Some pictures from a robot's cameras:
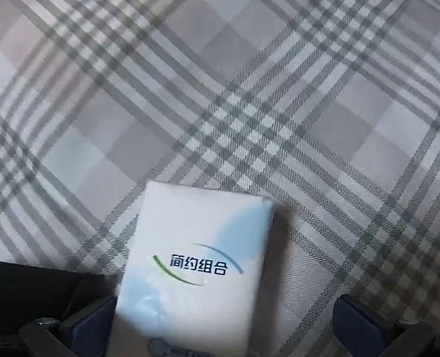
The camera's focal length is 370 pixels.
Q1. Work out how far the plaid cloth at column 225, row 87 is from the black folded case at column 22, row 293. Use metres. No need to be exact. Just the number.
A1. 0.13

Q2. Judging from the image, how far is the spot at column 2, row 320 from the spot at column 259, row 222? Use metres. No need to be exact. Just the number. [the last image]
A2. 0.10

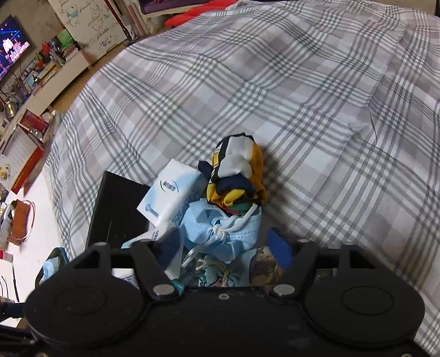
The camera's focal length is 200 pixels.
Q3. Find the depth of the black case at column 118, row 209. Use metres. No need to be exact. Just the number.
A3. 0.21

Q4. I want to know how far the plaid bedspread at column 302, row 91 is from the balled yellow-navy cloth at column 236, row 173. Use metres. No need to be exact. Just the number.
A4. 0.18

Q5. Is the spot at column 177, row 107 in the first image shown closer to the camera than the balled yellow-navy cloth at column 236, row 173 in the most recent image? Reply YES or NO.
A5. NO

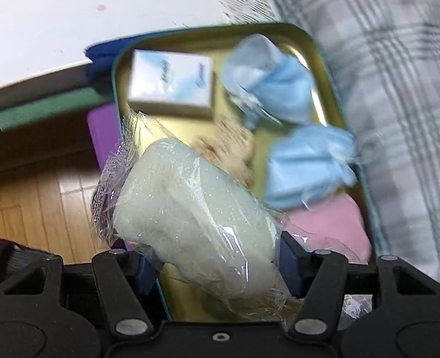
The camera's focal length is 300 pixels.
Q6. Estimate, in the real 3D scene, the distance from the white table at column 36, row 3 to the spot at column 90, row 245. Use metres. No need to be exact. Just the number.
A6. 0.41

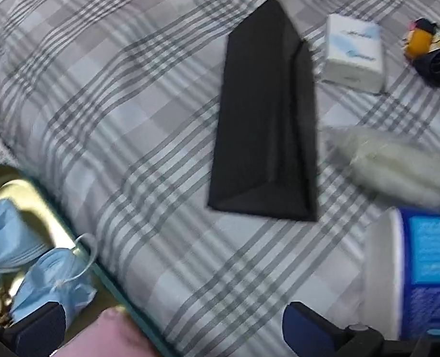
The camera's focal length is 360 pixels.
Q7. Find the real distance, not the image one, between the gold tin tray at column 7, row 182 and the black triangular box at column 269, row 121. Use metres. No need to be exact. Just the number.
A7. 0.26

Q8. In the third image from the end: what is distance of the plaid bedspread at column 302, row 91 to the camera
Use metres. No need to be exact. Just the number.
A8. 0.25

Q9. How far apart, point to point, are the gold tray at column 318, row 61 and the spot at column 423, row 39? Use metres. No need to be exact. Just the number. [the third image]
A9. 0.13

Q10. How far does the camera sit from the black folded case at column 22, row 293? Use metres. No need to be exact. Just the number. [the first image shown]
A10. 0.12

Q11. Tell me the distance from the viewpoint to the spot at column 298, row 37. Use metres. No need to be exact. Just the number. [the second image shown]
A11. 0.29

